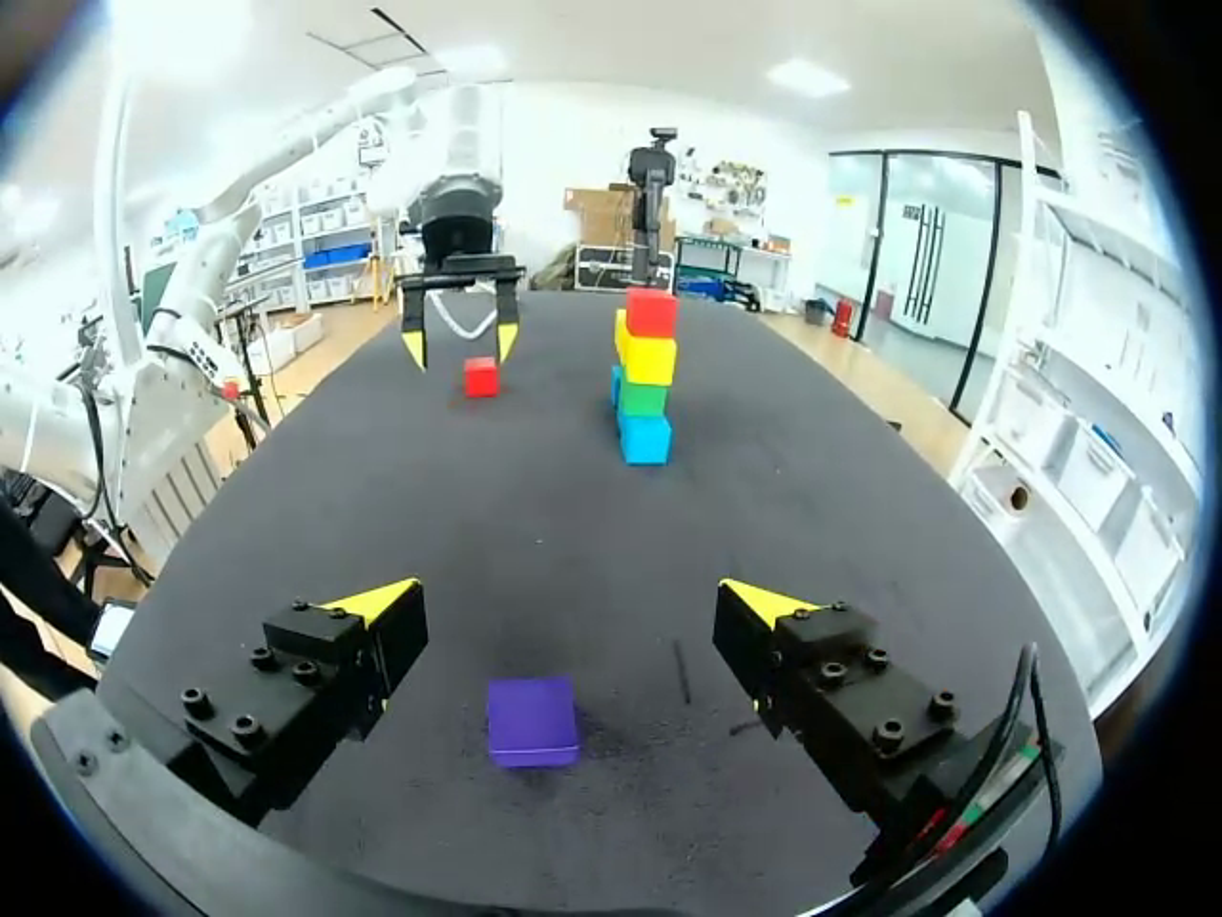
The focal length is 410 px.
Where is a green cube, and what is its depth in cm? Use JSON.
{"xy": [638, 400], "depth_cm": 28.8}
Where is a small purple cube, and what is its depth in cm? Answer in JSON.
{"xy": [531, 717], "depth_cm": 11.4}
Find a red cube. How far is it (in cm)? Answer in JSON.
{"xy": [652, 306], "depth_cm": 26.3}
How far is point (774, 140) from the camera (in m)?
3.336
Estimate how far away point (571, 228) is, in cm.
383.4
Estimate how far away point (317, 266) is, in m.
3.569
